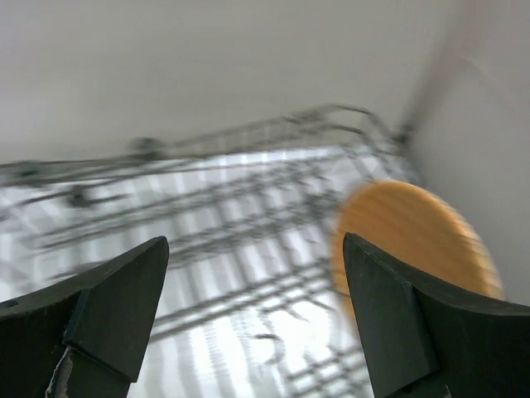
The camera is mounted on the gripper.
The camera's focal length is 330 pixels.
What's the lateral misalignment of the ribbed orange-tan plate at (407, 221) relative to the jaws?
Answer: Approximately 4.9 inches to the right.
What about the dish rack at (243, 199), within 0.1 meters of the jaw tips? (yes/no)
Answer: No.
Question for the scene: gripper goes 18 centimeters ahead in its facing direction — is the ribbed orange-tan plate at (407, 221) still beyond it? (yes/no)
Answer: No.
